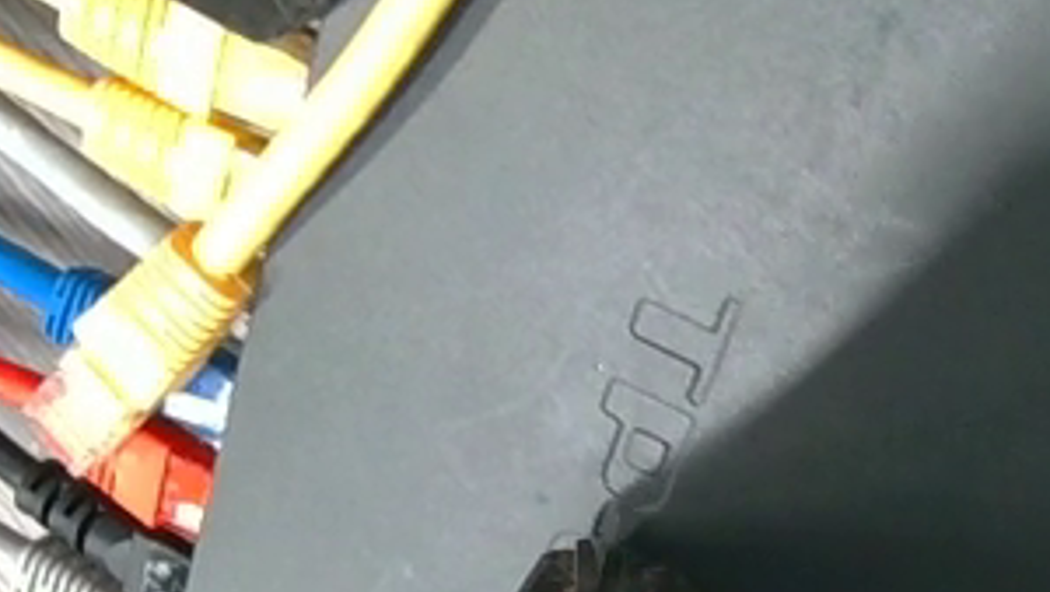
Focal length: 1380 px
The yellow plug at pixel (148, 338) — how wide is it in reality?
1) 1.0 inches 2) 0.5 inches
2
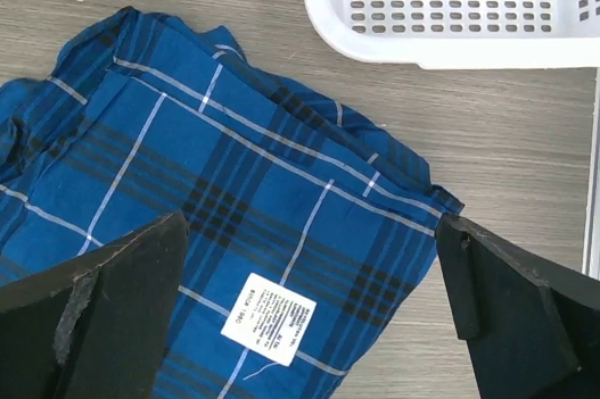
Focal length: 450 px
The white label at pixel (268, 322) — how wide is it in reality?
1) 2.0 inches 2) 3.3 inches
1
